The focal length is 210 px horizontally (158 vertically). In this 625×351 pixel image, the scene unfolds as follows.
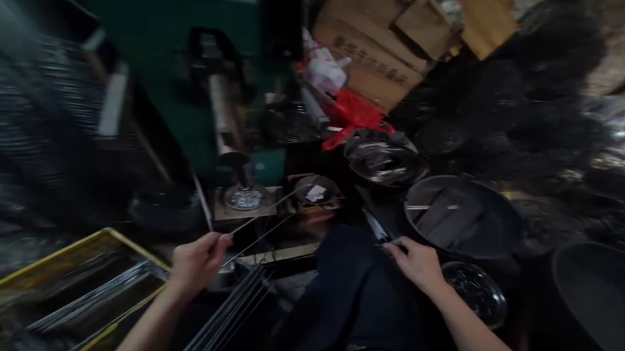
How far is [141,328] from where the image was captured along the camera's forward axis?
0.837 ft

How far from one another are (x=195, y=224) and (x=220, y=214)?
0.174 metres

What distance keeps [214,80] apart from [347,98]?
2.027ft

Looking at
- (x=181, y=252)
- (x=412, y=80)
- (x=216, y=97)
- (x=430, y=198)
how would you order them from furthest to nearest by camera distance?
1. (x=412, y=80)
2. (x=430, y=198)
3. (x=216, y=97)
4. (x=181, y=252)

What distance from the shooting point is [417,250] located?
0.354 m

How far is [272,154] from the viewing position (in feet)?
2.832

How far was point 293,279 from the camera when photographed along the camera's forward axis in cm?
88.3

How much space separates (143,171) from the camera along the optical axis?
32.21 inches

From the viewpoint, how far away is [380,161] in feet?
3.017

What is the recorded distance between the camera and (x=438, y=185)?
82.7 cm

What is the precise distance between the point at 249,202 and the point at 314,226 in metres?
0.370

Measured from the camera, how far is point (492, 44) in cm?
100.3

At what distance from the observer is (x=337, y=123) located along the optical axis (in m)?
0.928

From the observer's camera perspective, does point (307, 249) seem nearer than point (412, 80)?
Yes

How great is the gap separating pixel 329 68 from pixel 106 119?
1.861 ft

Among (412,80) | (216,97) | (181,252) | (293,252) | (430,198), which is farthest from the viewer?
(412,80)

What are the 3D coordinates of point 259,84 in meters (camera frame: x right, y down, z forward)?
(-0.132, -0.297, 0.555)

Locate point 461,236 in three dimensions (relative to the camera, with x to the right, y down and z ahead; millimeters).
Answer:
(538, 291, 704)

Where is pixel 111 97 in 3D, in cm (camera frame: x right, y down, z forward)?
(-37.2, -19.0, 42.6)

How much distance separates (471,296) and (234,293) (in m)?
0.680

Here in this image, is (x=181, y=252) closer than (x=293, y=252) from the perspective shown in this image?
Yes

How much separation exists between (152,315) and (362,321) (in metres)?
0.345

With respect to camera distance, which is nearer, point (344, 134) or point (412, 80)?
point (344, 134)
